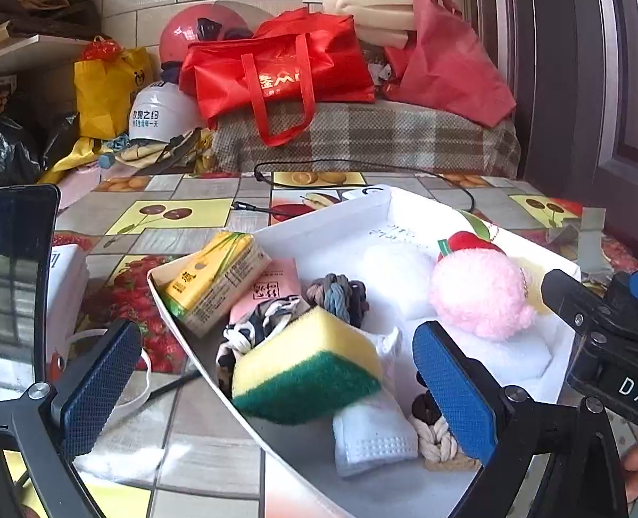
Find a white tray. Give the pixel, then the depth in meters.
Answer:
(333, 218), 0.328 meters

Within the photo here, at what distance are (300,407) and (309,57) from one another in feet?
2.044

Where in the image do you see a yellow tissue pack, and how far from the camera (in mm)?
(217, 278), 194 mm

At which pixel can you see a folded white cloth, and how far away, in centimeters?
[373,437], 12.8 centimeters

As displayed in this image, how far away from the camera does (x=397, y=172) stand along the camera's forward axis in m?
0.621

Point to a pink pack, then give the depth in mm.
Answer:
(270,288), 221 mm

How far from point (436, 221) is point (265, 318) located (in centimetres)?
25.0

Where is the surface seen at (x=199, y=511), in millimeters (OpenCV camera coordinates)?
(-51, 123, 115)

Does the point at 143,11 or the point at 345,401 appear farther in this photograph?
the point at 143,11

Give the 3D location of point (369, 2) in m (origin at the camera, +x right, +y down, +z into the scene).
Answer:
(0.138, -0.584, 0.583)

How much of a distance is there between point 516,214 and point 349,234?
1.019 ft

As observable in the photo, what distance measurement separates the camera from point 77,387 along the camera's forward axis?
0.203 ft

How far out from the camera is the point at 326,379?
12.3 cm

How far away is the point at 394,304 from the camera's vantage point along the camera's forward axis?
259 mm

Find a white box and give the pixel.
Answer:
(68, 275)

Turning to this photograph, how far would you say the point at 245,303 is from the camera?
0.207 meters

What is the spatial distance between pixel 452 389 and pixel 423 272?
19.4cm

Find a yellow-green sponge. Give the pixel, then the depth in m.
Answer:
[307,367], 0.120 m

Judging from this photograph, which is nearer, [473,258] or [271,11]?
[473,258]

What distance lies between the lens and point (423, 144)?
0.668 metres

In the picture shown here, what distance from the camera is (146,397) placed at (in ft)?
0.548

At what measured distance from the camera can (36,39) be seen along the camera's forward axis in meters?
0.369

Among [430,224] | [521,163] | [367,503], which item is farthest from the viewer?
[521,163]
